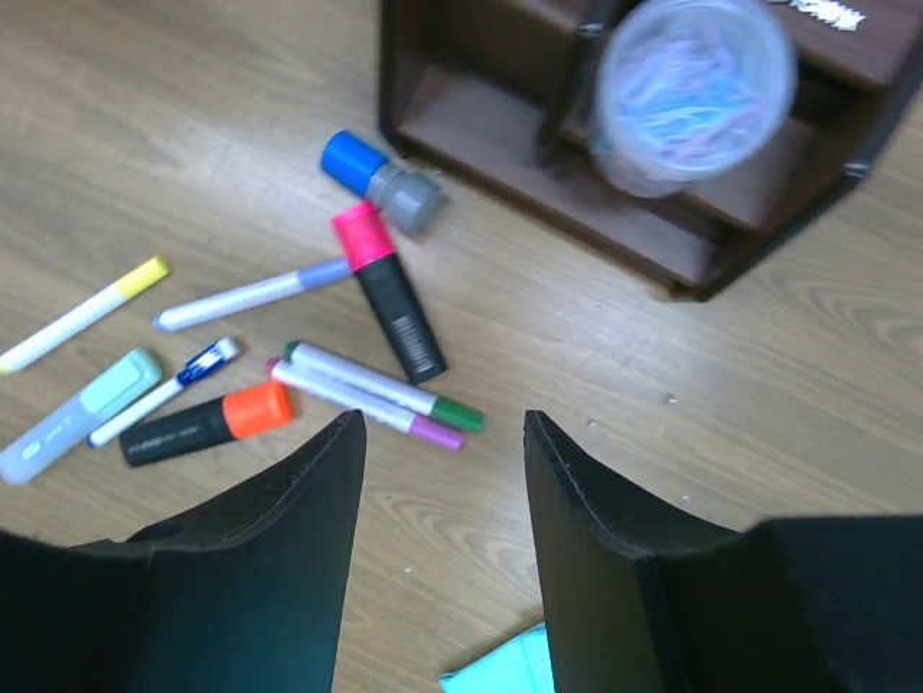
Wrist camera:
To line up with the yellow-tipped pen, the gripper must shift left.
The TCP must translate sideways to align with the black marker, by 0.033 metres left.
Measured along the approach axis, the fingertips are short of the small grey cup by 0.114 metres.
From the hand's current position, the orange highlighter at 209,422 is to the left.
To center on the pale green highlighter at 80,415, the arm must translate left.
With respect to the fingers, the small grey cup is located on the right.
